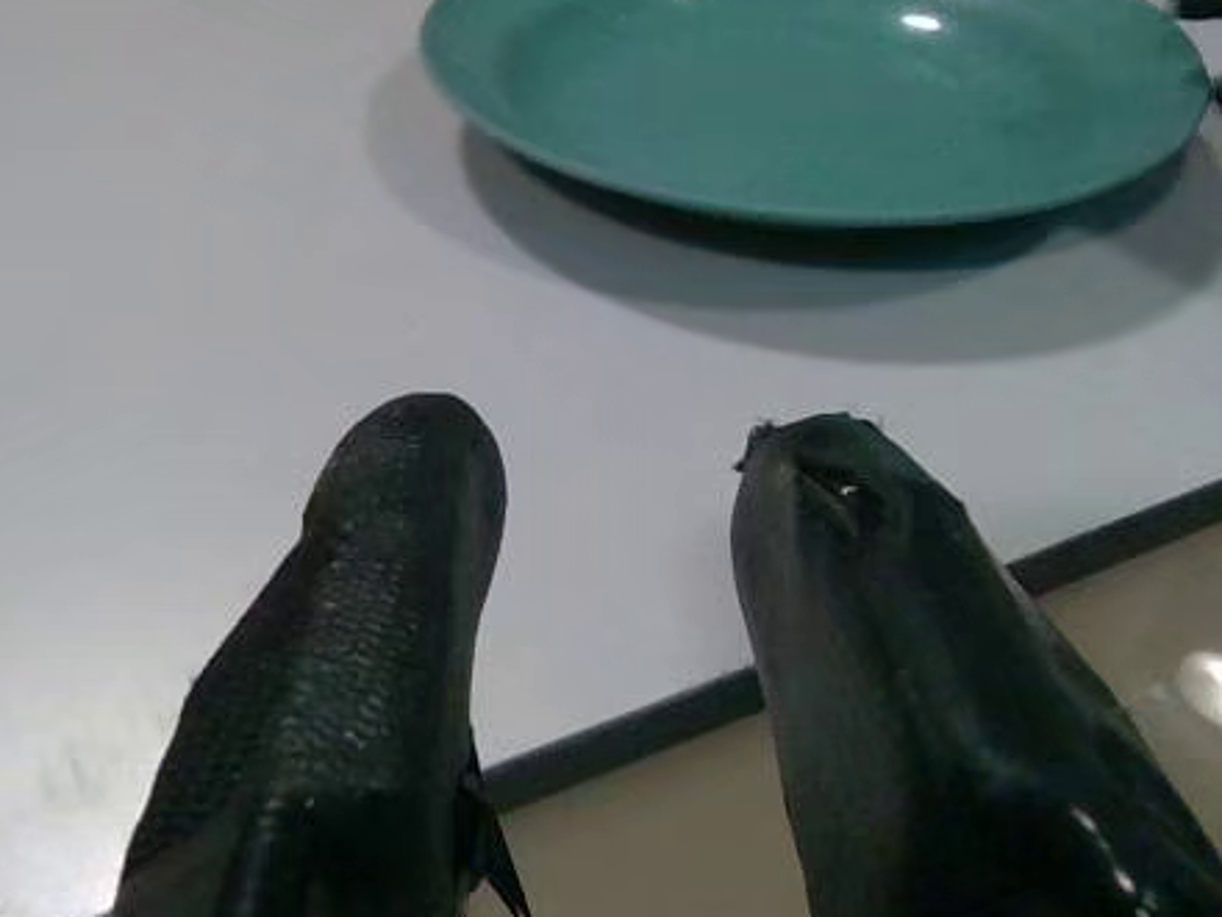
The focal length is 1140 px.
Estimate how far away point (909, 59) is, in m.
0.368
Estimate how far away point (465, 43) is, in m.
0.332
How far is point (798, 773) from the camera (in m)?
0.082
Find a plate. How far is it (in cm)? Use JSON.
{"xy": [867, 93], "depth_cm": 35.2}
